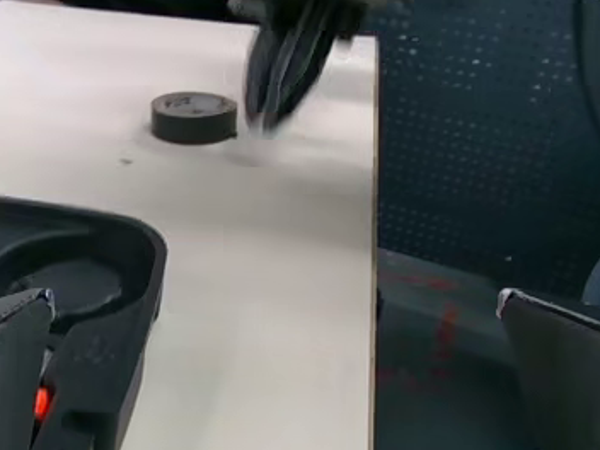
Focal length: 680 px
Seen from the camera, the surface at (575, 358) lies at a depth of 0.087m.
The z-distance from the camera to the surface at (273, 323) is 0.249m.
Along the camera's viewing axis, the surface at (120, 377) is 0.182m out.
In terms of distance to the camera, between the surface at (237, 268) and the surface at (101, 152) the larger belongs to the surface at (101, 152).
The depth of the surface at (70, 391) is 0.176m.
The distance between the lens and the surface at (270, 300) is 0.262m.
